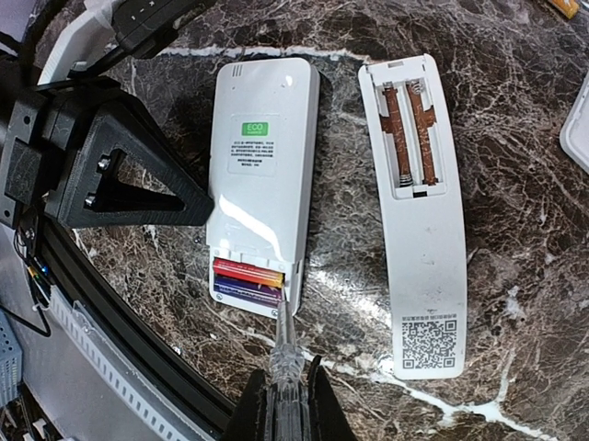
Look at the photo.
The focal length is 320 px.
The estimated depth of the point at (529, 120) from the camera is 11.3 centimetres.
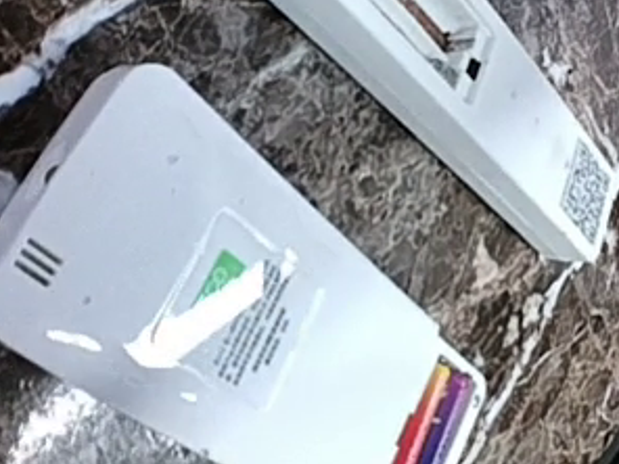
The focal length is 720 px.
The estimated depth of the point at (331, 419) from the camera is 15.3 centimetres.
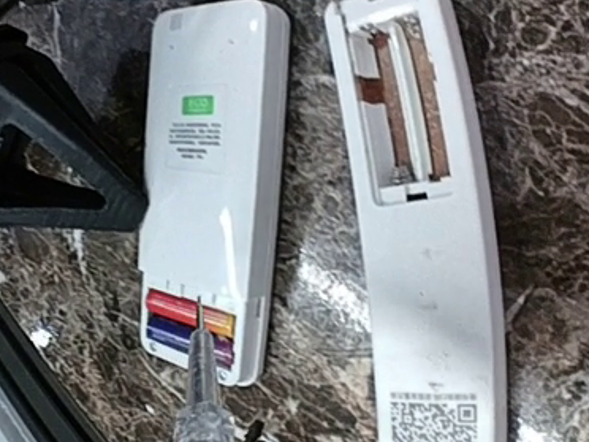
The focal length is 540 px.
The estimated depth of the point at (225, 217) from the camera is 18.1 centimetres.
